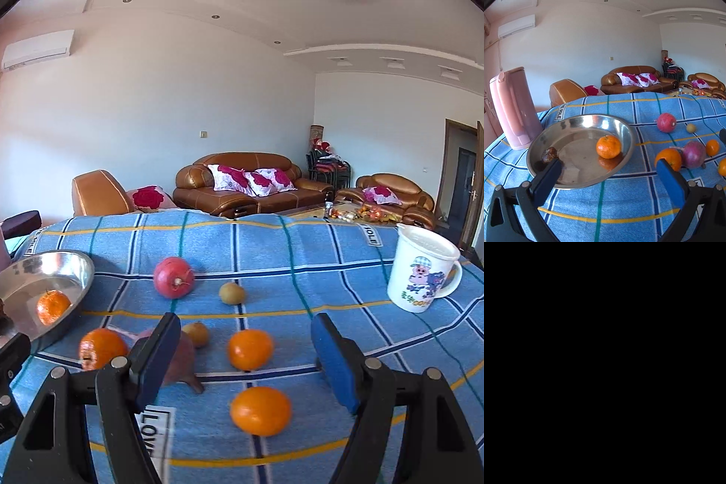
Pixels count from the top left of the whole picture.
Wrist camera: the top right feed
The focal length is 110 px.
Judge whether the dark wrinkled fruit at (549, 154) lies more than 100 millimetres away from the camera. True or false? True.
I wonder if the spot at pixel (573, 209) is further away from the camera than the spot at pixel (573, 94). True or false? False.
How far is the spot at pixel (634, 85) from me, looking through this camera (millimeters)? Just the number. 2238
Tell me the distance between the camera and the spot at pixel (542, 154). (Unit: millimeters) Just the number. 209
